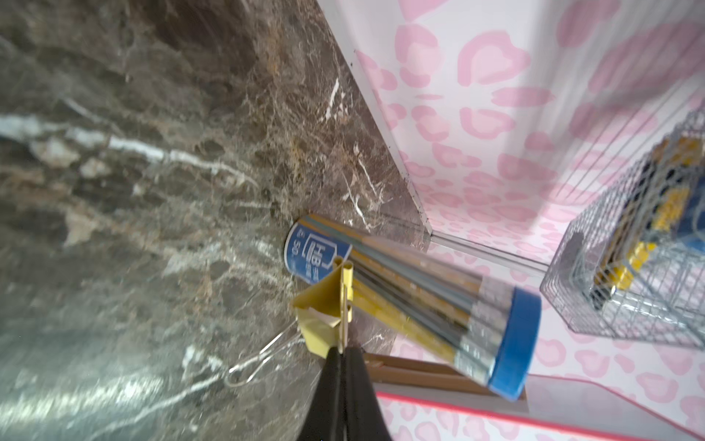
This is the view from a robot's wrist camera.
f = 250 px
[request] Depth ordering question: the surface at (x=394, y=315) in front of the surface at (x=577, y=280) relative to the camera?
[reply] yes
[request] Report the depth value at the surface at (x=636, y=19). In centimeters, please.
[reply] 17.2 cm
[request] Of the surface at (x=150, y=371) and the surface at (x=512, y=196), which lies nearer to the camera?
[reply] the surface at (x=150, y=371)
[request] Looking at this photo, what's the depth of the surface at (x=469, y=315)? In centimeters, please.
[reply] 16.1 cm
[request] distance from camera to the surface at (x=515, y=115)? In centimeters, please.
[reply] 28.3 cm
